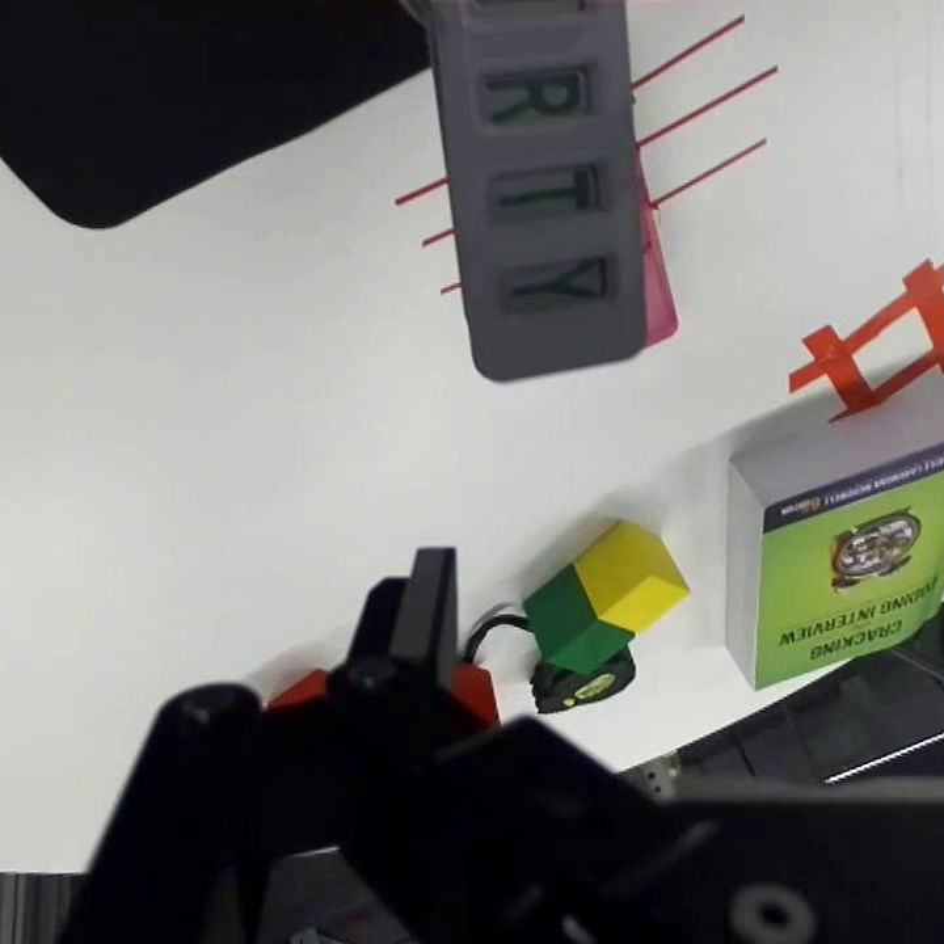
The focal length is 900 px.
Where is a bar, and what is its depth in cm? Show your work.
Location: (548, 236)
Endpoints: (448, 193), (638, 174)
Apparent size = √((638 − 448)² + (193 − 174)²) = 191 px
Physical size ≈ 5.0 cm
Distance from the camera = focal length × physical size / apparent size = 900 × 5.0 / 191 = 23.6 cm
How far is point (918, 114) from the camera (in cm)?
44.6
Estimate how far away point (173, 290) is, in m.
0.385
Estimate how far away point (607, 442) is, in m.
0.546
